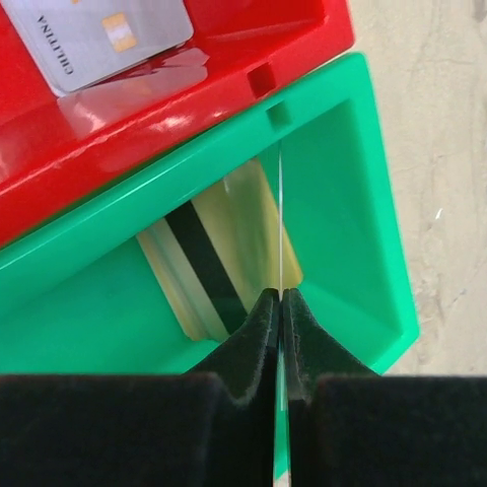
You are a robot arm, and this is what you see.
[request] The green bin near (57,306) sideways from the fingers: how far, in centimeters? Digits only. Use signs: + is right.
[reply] -8.7
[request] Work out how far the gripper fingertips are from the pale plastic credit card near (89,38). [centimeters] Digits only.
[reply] 10.6
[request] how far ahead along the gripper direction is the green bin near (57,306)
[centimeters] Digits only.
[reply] 0.8
